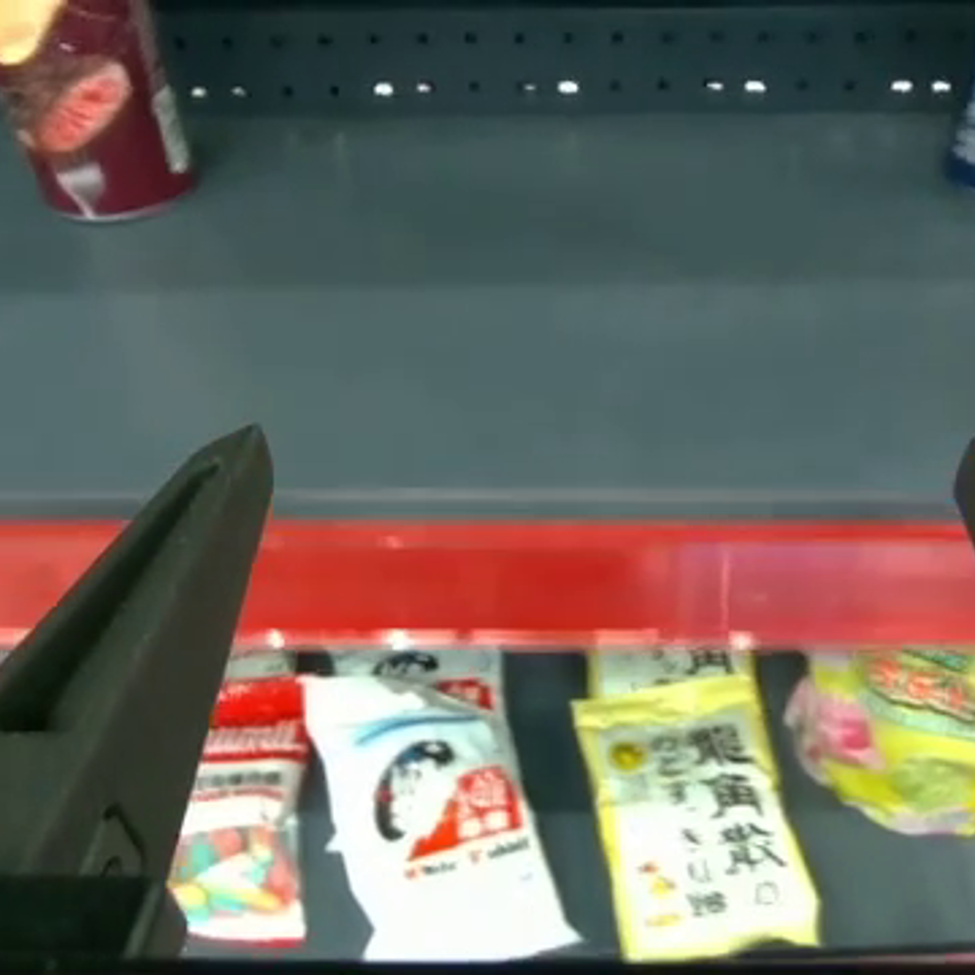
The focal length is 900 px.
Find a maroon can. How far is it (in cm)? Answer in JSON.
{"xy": [71, 50], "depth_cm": 29.2}
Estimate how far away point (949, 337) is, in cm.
28.5
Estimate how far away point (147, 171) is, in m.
0.32
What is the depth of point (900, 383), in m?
0.27
